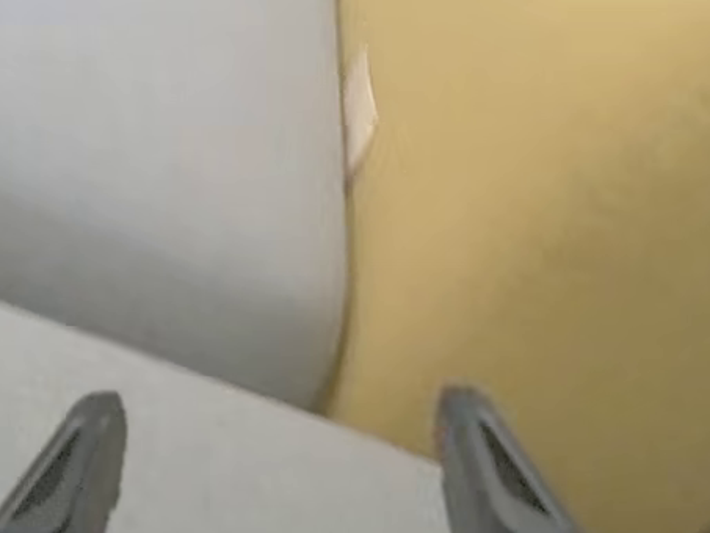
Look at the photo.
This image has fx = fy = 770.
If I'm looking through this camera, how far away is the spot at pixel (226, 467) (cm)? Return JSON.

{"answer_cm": 37.2}

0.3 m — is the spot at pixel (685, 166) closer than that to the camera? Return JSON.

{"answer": false}

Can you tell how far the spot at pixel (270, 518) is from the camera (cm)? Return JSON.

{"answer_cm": 35.7}

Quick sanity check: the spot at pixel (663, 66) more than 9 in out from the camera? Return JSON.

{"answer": true}

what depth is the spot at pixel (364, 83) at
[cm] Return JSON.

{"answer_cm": 94.1}

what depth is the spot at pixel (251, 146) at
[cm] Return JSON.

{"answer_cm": 70.4}

